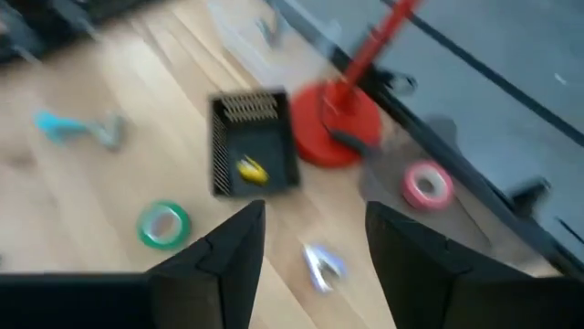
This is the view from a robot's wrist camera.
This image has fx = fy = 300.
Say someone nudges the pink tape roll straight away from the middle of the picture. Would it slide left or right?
right
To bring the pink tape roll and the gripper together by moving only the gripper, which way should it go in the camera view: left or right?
right
